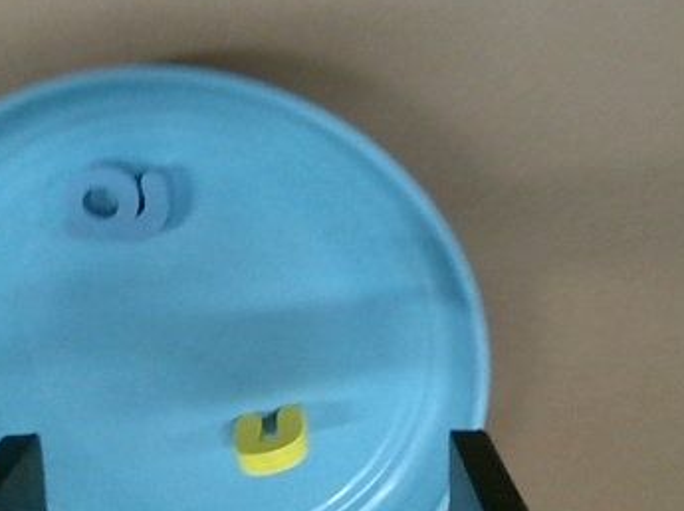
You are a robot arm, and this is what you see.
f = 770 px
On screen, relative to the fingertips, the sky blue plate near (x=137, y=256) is higher.
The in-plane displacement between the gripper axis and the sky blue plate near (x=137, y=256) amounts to 4.0 centimeters left and 2.2 centimeters up.
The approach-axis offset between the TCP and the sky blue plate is 8.8 centimeters.
